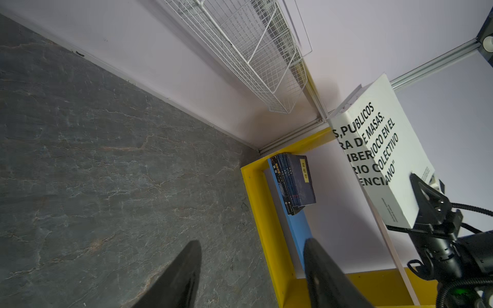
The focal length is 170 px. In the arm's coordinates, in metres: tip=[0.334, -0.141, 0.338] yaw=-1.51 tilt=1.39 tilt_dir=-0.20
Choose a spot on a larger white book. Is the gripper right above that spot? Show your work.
Larger white book: at (375, 135)
Where the gripper would land: (48, 306)
Offset right in the image ~ 0.189 m
Offset up in the image ~ 0.186 m
Image right, in the arm's axes = (cos(yaw), sin(yaw)) = (cos(-1.51), sin(-1.51)) = (0.061, -0.998)
Image up, in the arm's axes = (-sin(yaw), cos(yaw)) = (0.998, 0.061)
Move = offset right * image right + offset up * image up = 0.189 * (0.061, -0.998) + 0.186 * (0.998, 0.061) = (0.197, -0.177) m
Target = tip + move = (0.334, -0.141) + (0.197, -0.177) = (0.531, -0.318) m
Length of the move = sqrt(0.197**2 + (-0.177)**2) = 0.265 m
Lined up (within 0.02 m)? 0.265 >= 0.02, so no
